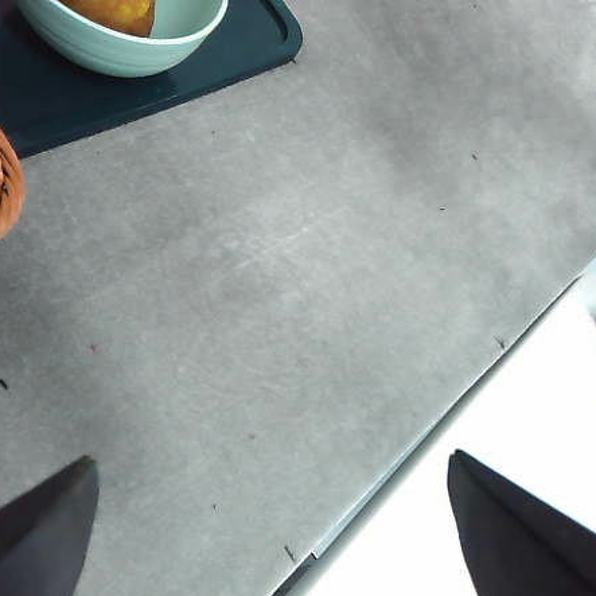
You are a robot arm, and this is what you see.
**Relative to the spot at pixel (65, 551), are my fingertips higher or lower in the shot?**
Higher

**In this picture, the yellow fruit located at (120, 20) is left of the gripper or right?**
left

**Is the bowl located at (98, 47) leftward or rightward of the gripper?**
left

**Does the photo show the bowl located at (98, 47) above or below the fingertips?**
Above

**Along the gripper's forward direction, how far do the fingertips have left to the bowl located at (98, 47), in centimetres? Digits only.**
23.3

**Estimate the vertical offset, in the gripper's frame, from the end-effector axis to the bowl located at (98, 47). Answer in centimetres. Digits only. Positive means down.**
-9.3

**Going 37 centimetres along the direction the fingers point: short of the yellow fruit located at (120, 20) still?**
No

